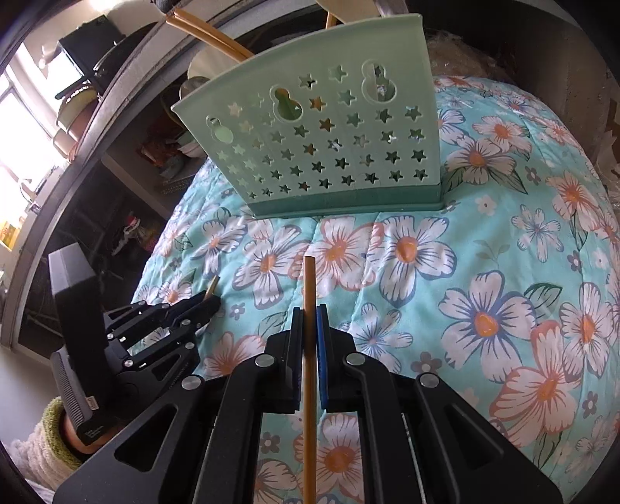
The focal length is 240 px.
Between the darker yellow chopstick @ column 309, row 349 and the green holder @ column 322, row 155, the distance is 12.7 centimeters.
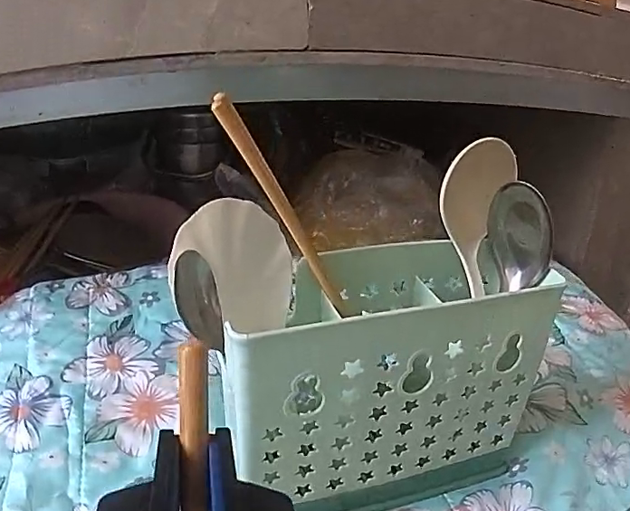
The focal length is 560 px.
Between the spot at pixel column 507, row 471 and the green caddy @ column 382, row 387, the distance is 13.6 centimeters.
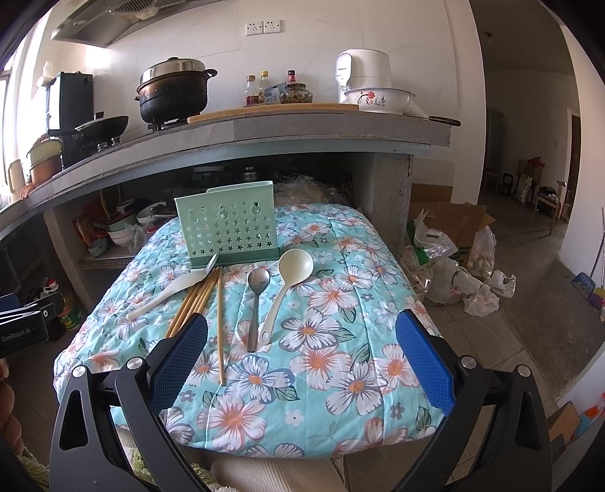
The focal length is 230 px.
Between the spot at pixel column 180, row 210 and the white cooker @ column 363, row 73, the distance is 79.9 centimeters.
